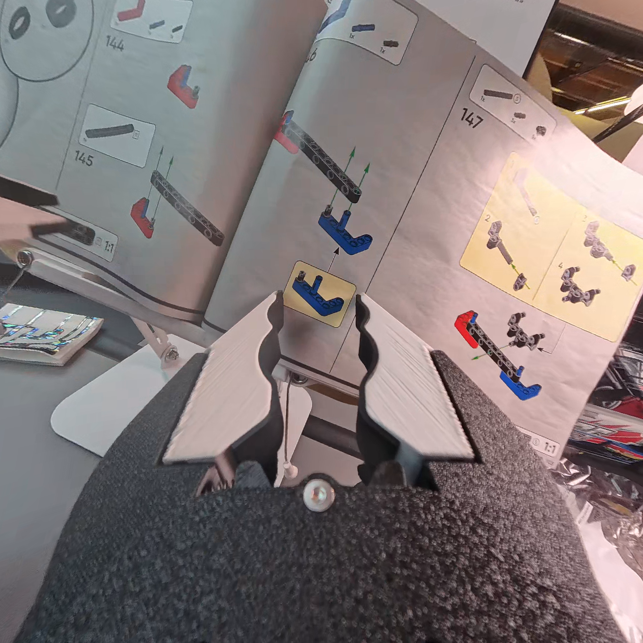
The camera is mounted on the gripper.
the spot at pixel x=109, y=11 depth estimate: 0.15 metres
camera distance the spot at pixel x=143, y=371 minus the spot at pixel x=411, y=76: 0.18 metres
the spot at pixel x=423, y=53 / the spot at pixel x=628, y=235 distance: 0.16 metres
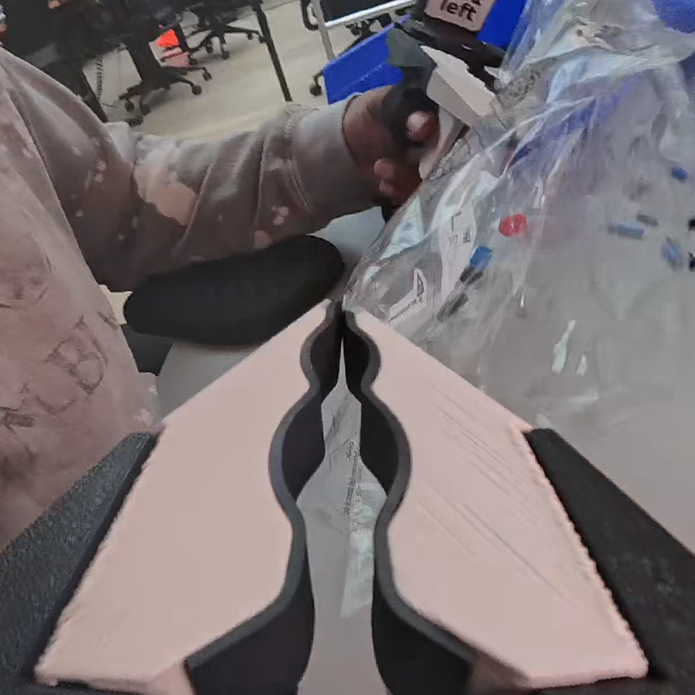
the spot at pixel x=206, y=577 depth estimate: 0.07 metres
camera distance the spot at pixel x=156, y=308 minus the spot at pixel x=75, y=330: 0.15 metres
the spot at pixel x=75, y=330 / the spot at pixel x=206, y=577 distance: 0.30 metres
